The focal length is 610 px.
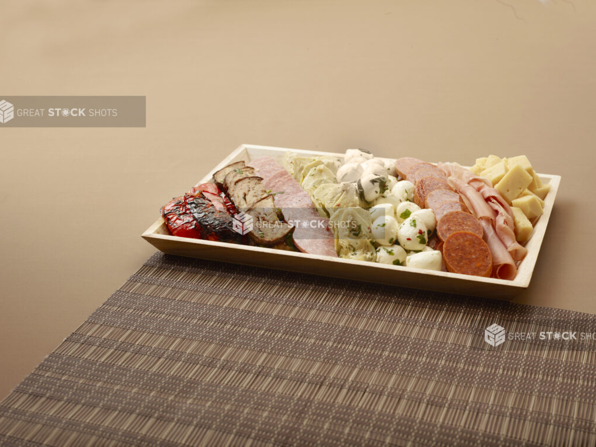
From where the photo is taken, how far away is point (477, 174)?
2494 millimetres

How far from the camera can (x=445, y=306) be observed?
195cm

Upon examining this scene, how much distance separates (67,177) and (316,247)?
1669 millimetres

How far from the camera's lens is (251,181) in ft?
7.93

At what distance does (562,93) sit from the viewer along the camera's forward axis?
3.61 m

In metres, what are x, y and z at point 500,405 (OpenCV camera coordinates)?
(0.53, 0.47, 1.59)

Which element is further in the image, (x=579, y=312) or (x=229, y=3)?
(x=229, y=3)

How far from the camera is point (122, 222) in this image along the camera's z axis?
2.70 metres

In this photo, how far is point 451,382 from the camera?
167 cm

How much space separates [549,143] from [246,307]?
1.99m

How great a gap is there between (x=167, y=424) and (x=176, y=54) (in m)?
3.62

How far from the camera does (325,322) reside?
1927mm

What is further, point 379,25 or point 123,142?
point 379,25

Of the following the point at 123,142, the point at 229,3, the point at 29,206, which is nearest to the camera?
the point at 29,206

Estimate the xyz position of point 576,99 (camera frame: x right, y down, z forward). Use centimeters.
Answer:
(162, -72, 353)

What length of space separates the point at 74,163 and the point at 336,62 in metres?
1.96

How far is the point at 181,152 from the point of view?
3341mm

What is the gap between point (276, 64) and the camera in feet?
14.5

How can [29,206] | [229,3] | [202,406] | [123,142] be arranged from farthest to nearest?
[229,3], [123,142], [29,206], [202,406]

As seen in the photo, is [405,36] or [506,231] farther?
[405,36]

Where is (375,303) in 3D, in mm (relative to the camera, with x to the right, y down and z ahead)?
(254, 260, 1993)

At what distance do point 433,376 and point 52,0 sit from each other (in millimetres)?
5261

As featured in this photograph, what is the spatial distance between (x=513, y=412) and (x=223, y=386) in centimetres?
77
